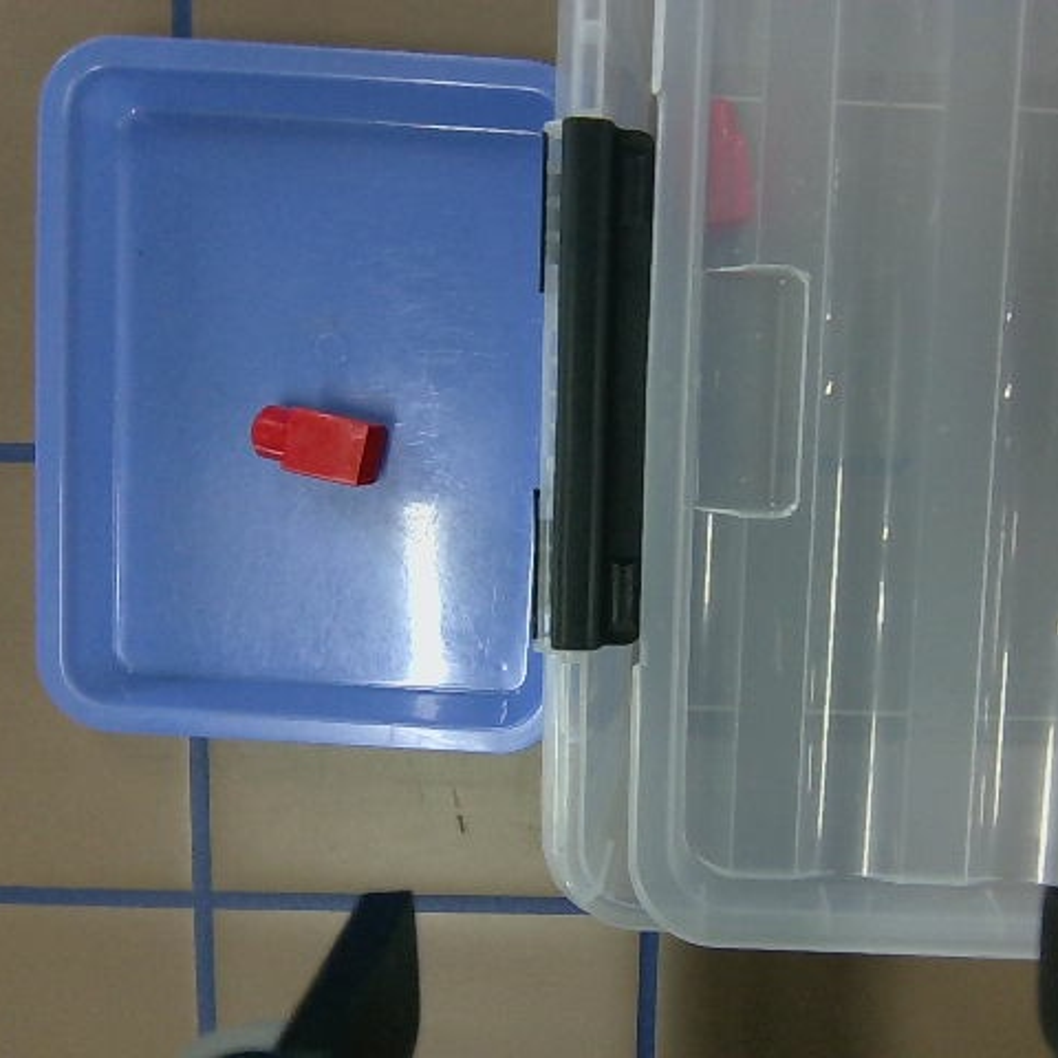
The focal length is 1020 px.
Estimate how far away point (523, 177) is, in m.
0.506
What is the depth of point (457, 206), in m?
0.507
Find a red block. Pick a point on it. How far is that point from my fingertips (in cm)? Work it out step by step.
Where the fingertips would meet: pixel (734, 899), depth ≈ 16.0 cm
Red block: pixel (325, 446), depth ≈ 49.1 cm
Forward = object depth - fingertip depth = 49.1 - 16.0 = 33.1 cm
Right of the fingertips ≈ -17.3 cm
Down from the fingertips ≈ -9.8 cm
Total distance = √(forward² + right² + down²) = √(33.1² + (-17.3)² + (-9.8)²) = 38.6 cm
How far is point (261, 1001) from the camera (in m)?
0.547
